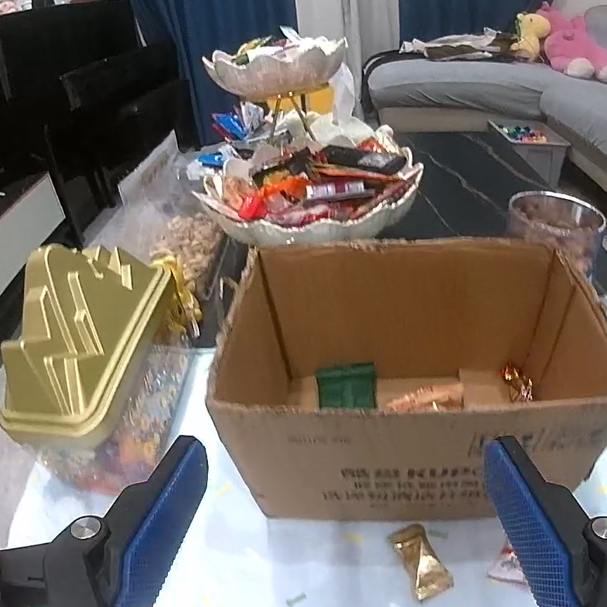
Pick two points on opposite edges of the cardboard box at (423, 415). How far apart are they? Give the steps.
True size ~ 20.2 cm
Edge pixels: (417, 241), (427, 520)
Apparent size = sqrt((427 - 417)**2 + (520 - 241)**2) = 279 px
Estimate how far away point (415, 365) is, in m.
0.388
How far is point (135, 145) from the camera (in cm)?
169.0
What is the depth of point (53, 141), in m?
1.289
